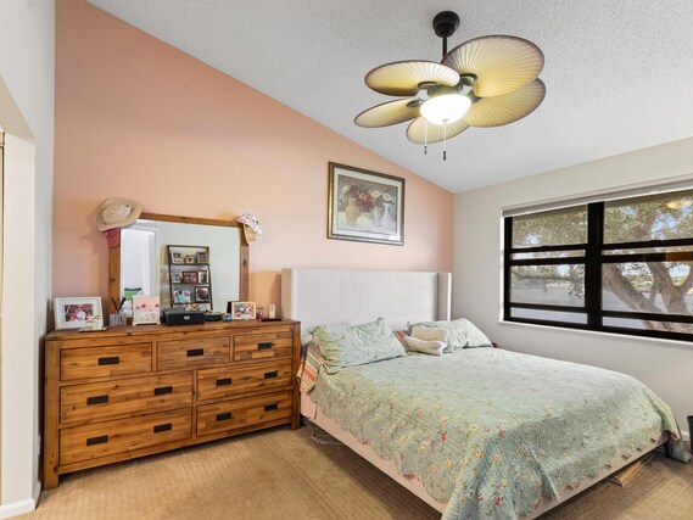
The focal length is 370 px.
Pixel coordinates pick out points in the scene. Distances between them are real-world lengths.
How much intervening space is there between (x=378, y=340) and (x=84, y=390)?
6.98ft

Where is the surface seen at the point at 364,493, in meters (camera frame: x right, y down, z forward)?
(0.11, 1.43, 2.27)

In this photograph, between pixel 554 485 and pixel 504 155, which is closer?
pixel 554 485

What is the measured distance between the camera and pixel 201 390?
2735 mm

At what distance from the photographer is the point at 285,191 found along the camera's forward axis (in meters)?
3.62

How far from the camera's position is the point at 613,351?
3.36 m

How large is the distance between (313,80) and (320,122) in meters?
0.69

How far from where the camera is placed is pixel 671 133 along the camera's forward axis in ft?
9.57

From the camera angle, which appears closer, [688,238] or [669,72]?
[669,72]

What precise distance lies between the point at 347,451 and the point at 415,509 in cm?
78

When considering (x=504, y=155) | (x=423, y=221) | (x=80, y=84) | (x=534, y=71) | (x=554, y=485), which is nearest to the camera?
(x=534, y=71)

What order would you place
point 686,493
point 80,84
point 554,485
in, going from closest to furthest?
point 554,485 < point 686,493 < point 80,84

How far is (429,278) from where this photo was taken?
4406 millimetres

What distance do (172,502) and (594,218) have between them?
13.5ft

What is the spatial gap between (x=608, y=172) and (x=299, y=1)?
302cm

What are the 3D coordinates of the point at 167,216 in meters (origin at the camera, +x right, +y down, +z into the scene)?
(-1.45, -0.36, 3.02)

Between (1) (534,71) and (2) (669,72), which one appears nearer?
(1) (534,71)

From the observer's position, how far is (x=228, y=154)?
10.9 feet

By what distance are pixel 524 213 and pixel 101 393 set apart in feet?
13.7

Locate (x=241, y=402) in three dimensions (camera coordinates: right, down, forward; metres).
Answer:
(-0.82, 1.11, 2.90)

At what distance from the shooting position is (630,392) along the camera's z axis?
2.46m

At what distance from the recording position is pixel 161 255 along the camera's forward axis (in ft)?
9.87

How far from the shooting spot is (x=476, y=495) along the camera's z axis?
5.44ft
